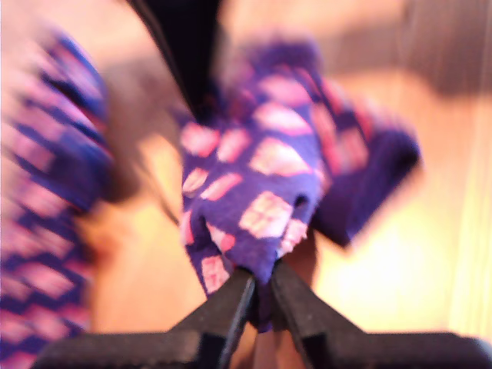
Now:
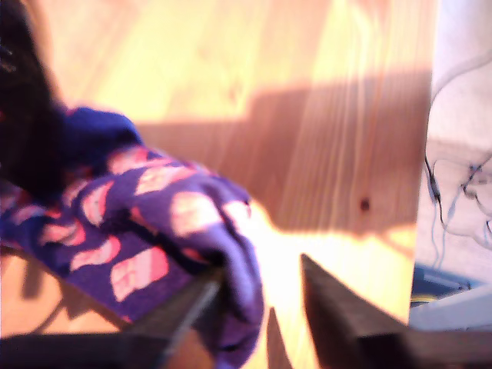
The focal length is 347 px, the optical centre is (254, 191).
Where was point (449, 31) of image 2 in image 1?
out of view
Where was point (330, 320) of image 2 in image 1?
on the gripper
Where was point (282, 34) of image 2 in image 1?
out of view
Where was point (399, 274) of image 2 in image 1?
out of view
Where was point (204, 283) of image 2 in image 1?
on the gripper
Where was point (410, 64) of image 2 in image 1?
out of view
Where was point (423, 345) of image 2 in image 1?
on the gripper
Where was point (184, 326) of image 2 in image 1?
on the gripper
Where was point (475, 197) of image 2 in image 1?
out of view
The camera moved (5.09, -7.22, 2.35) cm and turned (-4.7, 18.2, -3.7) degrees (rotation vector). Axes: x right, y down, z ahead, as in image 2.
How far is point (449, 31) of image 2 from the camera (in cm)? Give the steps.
Match in image 1: out of view, so can't triangulate
Estimated depth ≈ 127.0 cm
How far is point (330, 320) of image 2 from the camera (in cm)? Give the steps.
Match in image 1: it moves with the camera, so can't triangulate
Estimated depth ≈ 9.3 cm
